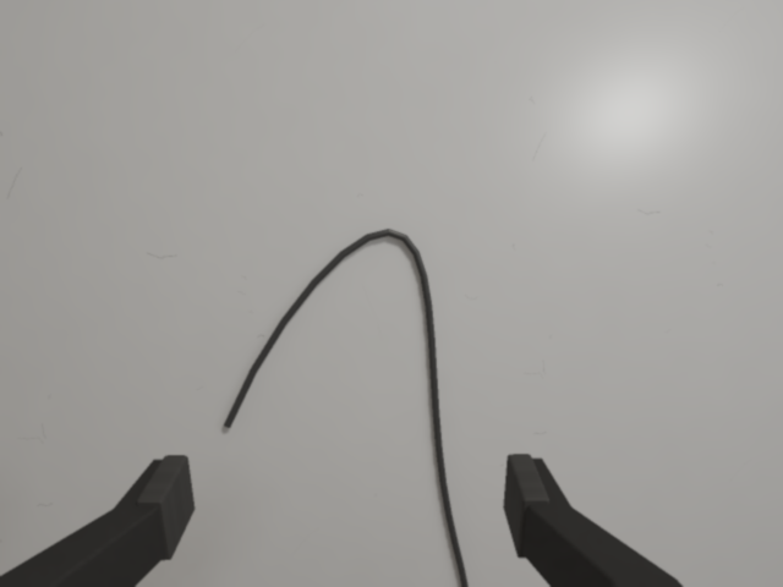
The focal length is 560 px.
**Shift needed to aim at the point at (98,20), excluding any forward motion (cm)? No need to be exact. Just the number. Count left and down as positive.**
+10, -13

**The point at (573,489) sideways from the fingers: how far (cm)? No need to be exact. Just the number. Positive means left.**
-10

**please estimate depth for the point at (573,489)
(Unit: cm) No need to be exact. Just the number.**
27

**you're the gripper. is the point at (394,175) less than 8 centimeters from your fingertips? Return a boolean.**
false

